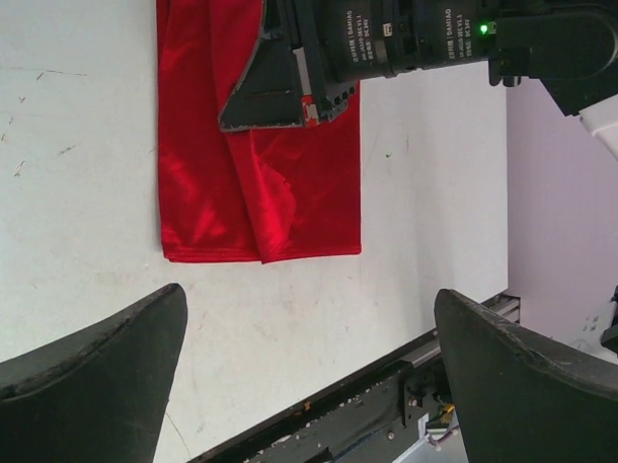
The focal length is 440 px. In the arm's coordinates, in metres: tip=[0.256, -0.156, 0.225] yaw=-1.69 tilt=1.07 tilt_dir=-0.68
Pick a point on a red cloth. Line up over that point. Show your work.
Red cloth: pixel (257, 186)
Where the gripper would land: (93, 260)
Error right in the image: about 0.142 m
Error up in the image: about 0.060 m
Image right, in the arm's axes = (cos(yaw), sin(yaw)) = (cos(-1.69), sin(-1.69)) = (-0.119, -0.993)
Image up, in the arm's axes = (-sin(yaw), cos(yaw)) = (0.993, -0.119)
Move = error right * image right + error up * image up = 0.142 * (-0.119, -0.993) + 0.060 * (0.993, -0.119) = (0.043, -0.148) m
Goal = tip + move = (0.256, -0.156) + (0.043, -0.148) = (0.299, -0.304) m
Length of the move = sqrt(0.043^2 + (-0.148)^2) = 0.154 m
Lined up before moving (within 0.02 m)? 0.154 >= 0.02, so no
